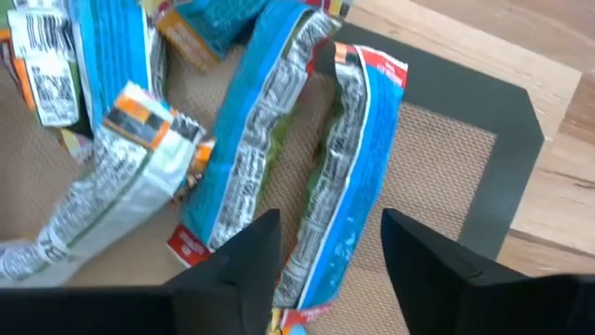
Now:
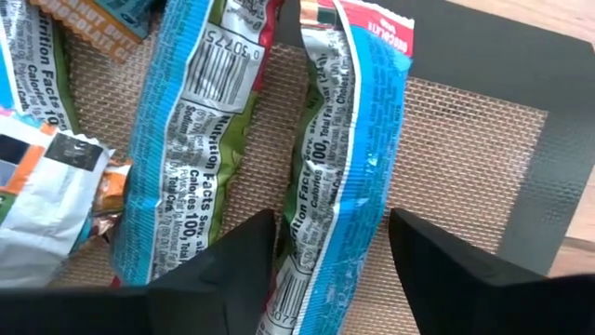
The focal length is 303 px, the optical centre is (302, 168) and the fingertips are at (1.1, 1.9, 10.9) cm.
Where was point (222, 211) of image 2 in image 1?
[266, 183]
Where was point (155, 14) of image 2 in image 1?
[232, 46]
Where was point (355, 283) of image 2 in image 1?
[356, 243]
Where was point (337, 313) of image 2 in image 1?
[341, 263]
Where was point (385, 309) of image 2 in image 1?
[374, 274]
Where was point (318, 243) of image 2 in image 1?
[332, 206]
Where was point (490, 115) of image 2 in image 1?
[457, 133]
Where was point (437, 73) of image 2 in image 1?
[423, 99]
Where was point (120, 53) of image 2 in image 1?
[205, 68]
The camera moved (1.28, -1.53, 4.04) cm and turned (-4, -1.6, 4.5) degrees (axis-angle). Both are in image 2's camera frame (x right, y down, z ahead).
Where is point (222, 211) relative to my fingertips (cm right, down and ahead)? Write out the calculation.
Same point in image 1: (266, 183)
Lens distortion: small
Corrected for the turn = (266, 183) rotated by (4, 1.6, -4.5) degrees = (275, 164)
Shift in x = 275 - 222 = 53 px
Pixels from centre = 275 - 302 = -27 px
Depth = (focal length · move right - pixels from centre · move ahead) / shift = (303 · 1.28 - (-27) · 4.04) / 53 = (387.84 - (-109.08)) / 53 = 496.92 / 53 = 9.4 cm
Right of the camera = (x - centre x) · depth / focal length = (222 - 302) · 9.4 / 303 = -2.5 cm
Down from the camera = (y - centre y) · depth / focal length = (211 - 168) · 9.4 / 303 = 1.3 cm
Offset = (right, down, depth) - fingertips = (-2.5, 1.3, 9.4) - (1.1, 1.9, 10.9) = (-3.6, -0.6, -1.5) cm
Would the fingertips close on that exact spot? maybe
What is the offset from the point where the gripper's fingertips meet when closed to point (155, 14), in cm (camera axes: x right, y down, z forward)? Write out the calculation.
Same point in image 1: (232, 46)
Lens distortion: small
Corrected for the turn = (232, 46) rotated by (4, 1.6, -4.5) degrees = (228, 27)
Shift in x = 228 - 155 = 73 px
Pixels from centre = 228 - 302 = -74 px
Depth = (focal length · move right - pixels from centre · move ahead) / shift = (303 · 1.28 - (-74) · 4.04) / 73 = (387.84 - (-298.96)) / 73 = 686.8 / 73 = 9.4 cm
Right of the camera = (x - centre x) · depth / focal length = (155 - 302) · 9.4 / 303 = -4.6 cm
Down from the camera = (y - centre y) · depth / focal length = (14 - 168) · 9.4 / 303 = -4.8 cm
Offset = (right, down, depth) - fingertips = (-4.6, -4.8, 9.4) - (1.1, 1.9, 10.9) = (-5.7, -6.7, -1.5) cm
Would the fingertips close on that exact spot? no
